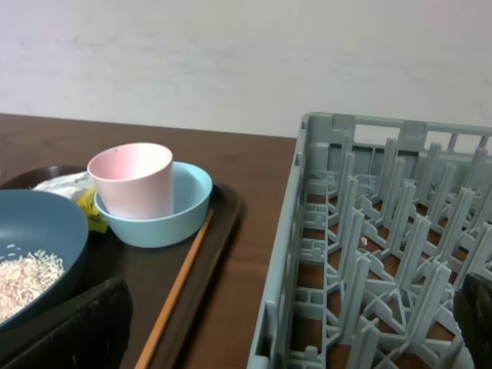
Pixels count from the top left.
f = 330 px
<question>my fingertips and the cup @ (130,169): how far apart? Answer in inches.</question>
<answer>12.1</answer>
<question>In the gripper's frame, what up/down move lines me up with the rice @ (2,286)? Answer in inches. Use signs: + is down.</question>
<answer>+5.0</answer>
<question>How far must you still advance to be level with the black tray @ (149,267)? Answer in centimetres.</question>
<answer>18.6</answer>
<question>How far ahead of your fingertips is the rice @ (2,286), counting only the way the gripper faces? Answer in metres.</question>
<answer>0.148</answer>
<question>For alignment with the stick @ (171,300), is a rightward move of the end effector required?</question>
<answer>no</answer>
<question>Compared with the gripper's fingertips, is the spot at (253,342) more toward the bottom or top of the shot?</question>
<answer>bottom</answer>
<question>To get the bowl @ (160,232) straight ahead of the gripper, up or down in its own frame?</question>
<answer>down</answer>
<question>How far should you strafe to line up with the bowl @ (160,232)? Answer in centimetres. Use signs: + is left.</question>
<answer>+12.7</answer>
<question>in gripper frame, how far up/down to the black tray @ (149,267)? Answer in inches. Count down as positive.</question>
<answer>+5.4</answer>
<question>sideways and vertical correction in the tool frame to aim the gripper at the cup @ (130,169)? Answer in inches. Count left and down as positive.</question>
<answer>+6.6, +2.4</answer>
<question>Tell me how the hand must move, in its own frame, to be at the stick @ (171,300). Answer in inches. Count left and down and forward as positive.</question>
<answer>+4.0, +5.5, +5.7</answer>
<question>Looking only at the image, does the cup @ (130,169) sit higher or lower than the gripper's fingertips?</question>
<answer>higher</answer>
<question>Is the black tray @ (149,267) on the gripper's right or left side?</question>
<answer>left</answer>
